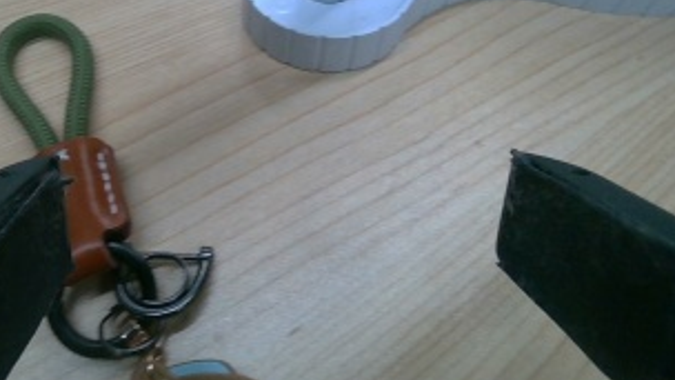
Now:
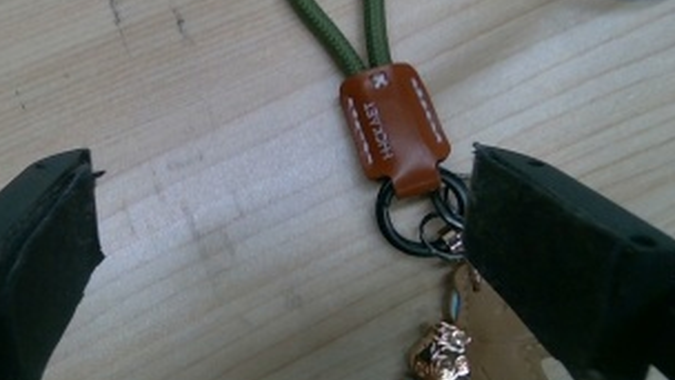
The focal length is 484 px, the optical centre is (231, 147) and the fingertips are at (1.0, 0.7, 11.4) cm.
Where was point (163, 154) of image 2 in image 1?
out of view
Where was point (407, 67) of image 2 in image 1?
[95, 141]
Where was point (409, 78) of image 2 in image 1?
[95, 152]
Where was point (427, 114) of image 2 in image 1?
[106, 185]
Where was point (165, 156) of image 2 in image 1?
out of view
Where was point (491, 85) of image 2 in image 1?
[200, 159]
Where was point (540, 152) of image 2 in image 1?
[248, 222]
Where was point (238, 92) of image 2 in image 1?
out of view
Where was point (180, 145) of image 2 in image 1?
out of view
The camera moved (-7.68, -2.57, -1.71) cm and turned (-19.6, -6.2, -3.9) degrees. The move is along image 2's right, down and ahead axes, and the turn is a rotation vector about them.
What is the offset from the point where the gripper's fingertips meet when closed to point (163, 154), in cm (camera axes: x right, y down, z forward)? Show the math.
Same point in image 1: out of view, so can't triangulate
Depth ≈ 16.4 cm
Right of the camera = (x - centre x) · depth / focal length = (163 - 231) · 16.4 / 484 = -2.3 cm
Down from the camera = (y - centre y) · depth / focal length = (154 - 147) · 16.4 / 484 = 0.2 cm
Offset = (right, down, depth) - fingertips = (-2.3, 0.2, 16.4) - (1.0, 0.7, 11.4) = (-3.3, -0.5, 5.0) cm
Between the fingers? no
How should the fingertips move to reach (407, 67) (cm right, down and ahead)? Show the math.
Same point in image 1: (95, 141)
Lens distortion: small
Corrected for the turn = (95, 141) rotated by (19.6, 6.2, 3.9) degrees = (150, -38)
Shift in x = 150 - 407 = -257 px
Pixels from centre = 150 - 231 = -81 px
Depth = (focal length · move right - pixels from centre · move ahead) / shift = (484 · (-7.68) - (-81) · (-1.71)) / (-257) = (-3717.12 - 138.51) / (-257) = -3855.63 / (-257) = 15.0 cm
Right of the camera = (x - centre x) · depth / focal length = (407 - 231) · 15.0 / 484 = 5.5 cm
Down from the camera = (y - centre y) · depth / focal length = (67 - 147) · 15.0 / 484 = -2.5 cm
Offset = (right, down, depth) - fingertips = (5.5, -2.5, 15.0) - (1.0, 0.7, 11.4) = (4.5, -3.2, 3.6) cm
Between the fingers? no
